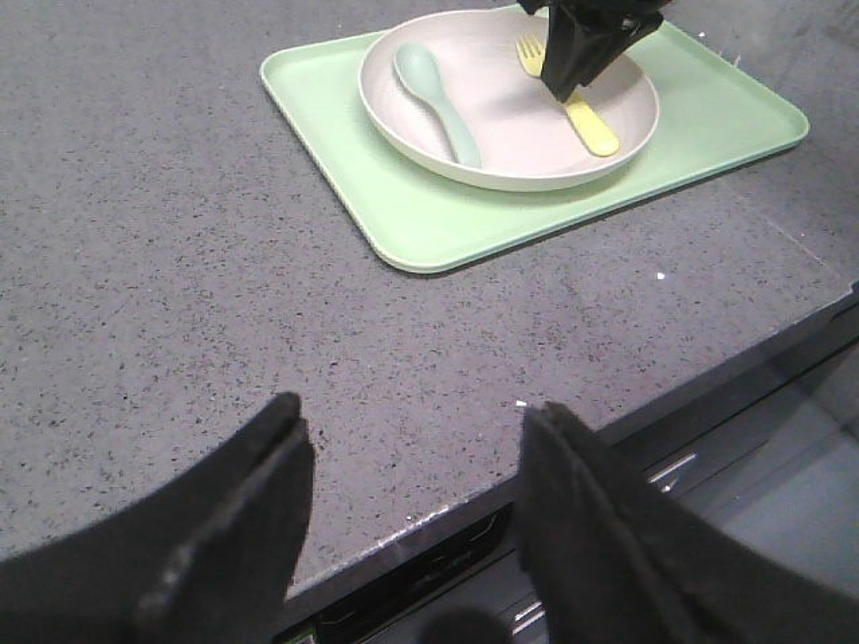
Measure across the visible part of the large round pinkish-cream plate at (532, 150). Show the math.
True span: about 21.5 cm
Edges: (363, 63), (648, 138)
Span in the image = sqrt((648 - 363)^2 + (138 - 63)^2) = 295 px
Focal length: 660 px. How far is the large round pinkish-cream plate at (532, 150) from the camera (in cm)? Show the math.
Distance from the camera = focal length * true span / span in the image = 660 * 21.5 / 295 = 48.1 cm
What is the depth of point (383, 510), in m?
0.301
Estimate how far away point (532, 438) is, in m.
0.113
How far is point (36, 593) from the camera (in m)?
0.062
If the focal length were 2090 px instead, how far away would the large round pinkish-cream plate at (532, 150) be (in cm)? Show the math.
Distance from the camera = focal length * true span / span in the image = 2090 * 21.5 / 295 = 152.3 cm
